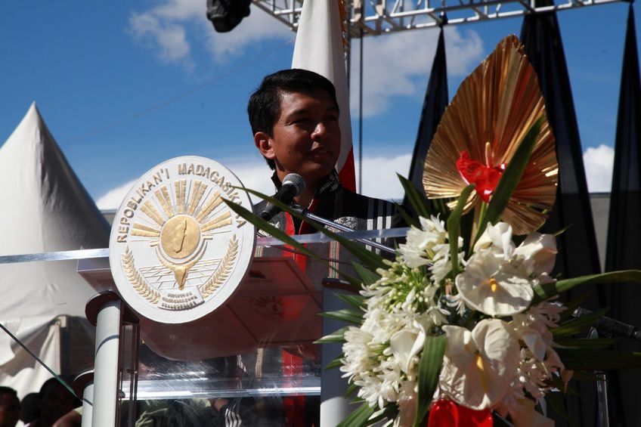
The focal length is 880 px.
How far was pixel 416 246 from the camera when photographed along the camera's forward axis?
3.96 feet

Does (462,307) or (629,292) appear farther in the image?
(629,292)

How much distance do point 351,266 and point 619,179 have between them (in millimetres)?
5022

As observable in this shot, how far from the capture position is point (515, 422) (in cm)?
124

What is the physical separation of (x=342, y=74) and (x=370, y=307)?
3420mm

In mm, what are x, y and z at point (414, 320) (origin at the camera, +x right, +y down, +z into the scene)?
(127, 144, 1180)

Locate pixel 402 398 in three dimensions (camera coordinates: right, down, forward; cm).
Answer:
(11, 25, 119)

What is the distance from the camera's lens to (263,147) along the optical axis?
249 centimetres

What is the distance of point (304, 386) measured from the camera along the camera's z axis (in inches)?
65.6

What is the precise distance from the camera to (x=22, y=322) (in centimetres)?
202

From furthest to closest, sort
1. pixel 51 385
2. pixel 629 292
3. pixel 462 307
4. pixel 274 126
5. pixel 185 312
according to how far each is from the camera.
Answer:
pixel 629 292 → pixel 51 385 → pixel 274 126 → pixel 185 312 → pixel 462 307

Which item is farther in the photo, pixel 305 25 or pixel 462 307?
pixel 305 25

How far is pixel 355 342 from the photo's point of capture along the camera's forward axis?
4.05ft

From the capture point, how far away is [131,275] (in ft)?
5.61

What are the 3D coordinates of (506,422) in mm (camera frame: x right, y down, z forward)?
(264, 296, 1241)

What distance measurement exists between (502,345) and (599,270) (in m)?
5.05

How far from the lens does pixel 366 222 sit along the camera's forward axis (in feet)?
7.79

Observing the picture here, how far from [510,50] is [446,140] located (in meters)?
0.16

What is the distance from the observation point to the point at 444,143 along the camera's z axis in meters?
1.31

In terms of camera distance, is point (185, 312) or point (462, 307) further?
point (185, 312)

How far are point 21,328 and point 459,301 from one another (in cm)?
119

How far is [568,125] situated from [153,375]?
5.05m

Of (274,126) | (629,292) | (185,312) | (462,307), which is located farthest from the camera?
(629,292)
